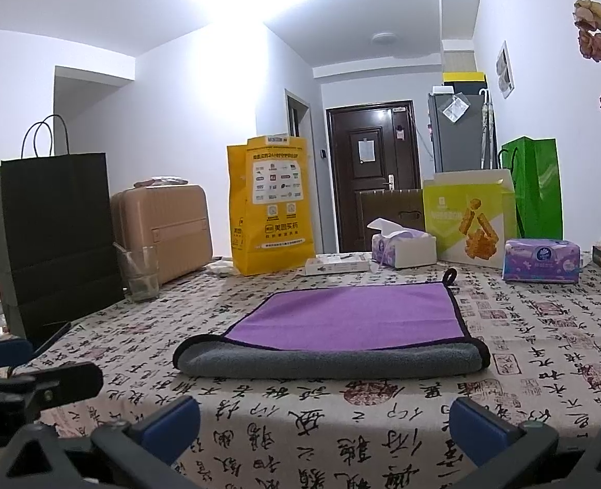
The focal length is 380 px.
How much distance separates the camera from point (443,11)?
9.5 feet
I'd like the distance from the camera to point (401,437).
0.8 feet
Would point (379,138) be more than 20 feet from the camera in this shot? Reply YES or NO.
NO
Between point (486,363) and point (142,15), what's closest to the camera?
point (486,363)
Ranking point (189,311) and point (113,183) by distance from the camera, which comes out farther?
point (113,183)
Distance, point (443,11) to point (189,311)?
11.6 feet
